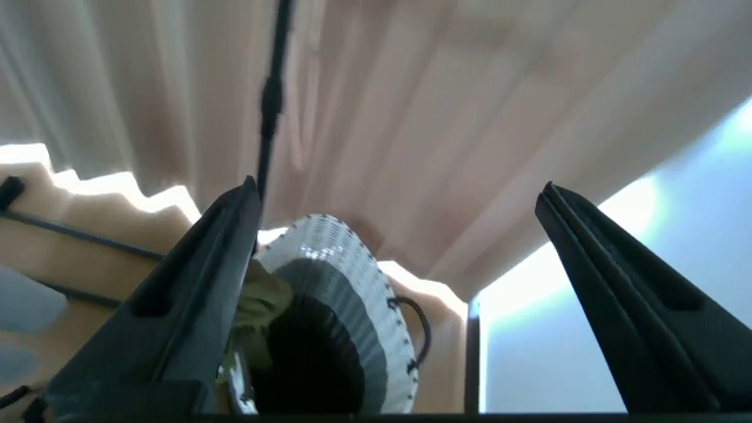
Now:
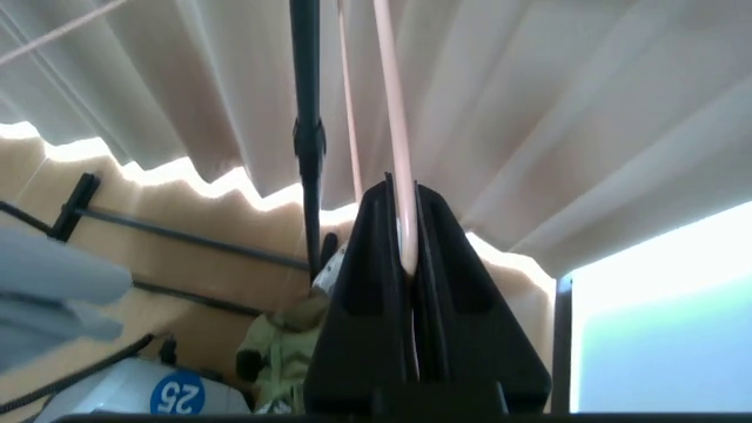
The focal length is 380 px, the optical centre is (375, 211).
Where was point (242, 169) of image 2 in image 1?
[184, 187]
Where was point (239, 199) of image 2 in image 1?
[176, 214]
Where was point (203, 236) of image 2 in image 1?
[134, 246]
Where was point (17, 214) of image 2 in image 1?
out of view
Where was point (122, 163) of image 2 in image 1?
[57, 170]
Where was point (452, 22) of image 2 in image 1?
[378, 54]
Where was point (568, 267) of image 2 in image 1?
[475, 291]
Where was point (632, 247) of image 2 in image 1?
[523, 267]
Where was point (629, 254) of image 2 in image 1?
[521, 274]
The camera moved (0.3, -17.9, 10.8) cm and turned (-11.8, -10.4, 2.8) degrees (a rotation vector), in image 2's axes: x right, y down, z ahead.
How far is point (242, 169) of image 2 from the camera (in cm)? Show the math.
Same point in image 1: (184, 187)
Lens distortion: small
Corrected for the turn = (184, 187) rotated by (11.8, 10.4, -2.8) degrees = (257, 118)
Shift in y = 118 - 169 = -51 px
Pixels from centre = 118 - 211 = -93 px
Depth = (focal length * move down - pixels from centre * move ahead) / shift = (380 * (-17.9) - (-93) * 10.8) / (-51) = (-6802 - (-1004.4)) / (-51) = -5797.6 / (-51) = 113.7 cm
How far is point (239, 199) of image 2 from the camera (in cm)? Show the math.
Same point in image 1: (176, 214)
Lens distortion: small
Corrected for the turn = (176, 214) rotated by (11.8, 10.4, -2.8) degrees = (253, 145)
Shift in y = 145 - 199 = -54 px
Pixels from centre = 145 - 211 = -66 px
Depth = (focal length * move down - pixels from centre * move ahead) / shift = (380 * (-17.9) - (-66) * 10.8) / (-54) = (-6802 - (-712.8)) / (-54) = -6089.2 / (-54) = 112.8 cm
